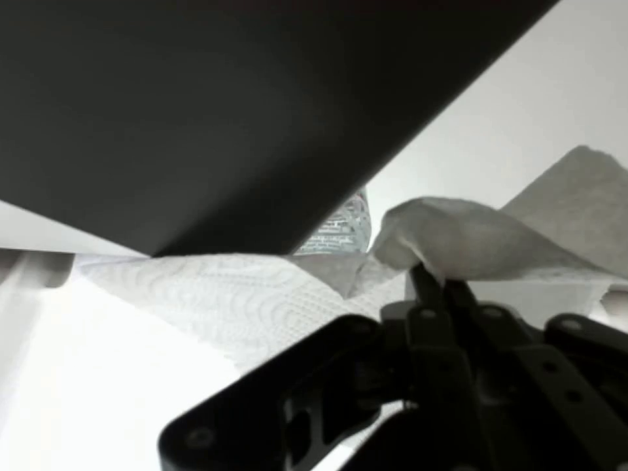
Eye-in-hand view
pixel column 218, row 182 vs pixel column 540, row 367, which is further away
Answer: pixel column 218, row 182
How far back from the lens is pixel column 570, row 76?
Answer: around 13.9 inches
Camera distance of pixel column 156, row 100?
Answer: around 5.9 inches
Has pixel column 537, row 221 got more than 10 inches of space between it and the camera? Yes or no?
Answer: no
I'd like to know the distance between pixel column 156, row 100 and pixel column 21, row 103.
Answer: around 1.6 inches
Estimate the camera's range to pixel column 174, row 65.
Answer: around 5.6 inches
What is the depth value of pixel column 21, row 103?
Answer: around 6.0 inches
